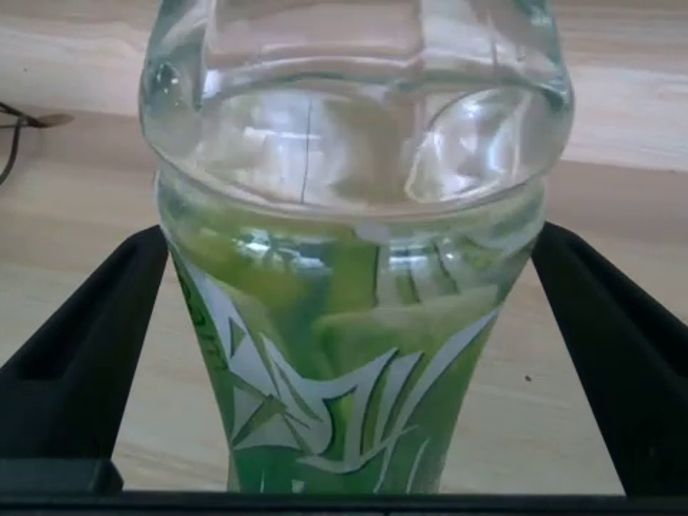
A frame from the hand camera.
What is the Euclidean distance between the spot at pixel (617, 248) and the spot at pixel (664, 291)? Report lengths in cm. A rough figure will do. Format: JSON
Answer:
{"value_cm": 4}
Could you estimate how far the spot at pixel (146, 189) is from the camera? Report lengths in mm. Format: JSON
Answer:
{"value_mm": 387}
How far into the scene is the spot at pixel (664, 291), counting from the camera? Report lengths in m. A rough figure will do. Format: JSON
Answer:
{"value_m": 0.29}
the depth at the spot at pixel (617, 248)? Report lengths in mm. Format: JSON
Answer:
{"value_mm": 329}
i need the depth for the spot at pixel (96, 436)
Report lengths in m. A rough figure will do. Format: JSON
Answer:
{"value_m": 0.08}
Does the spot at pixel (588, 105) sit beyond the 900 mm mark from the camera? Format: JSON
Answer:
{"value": false}
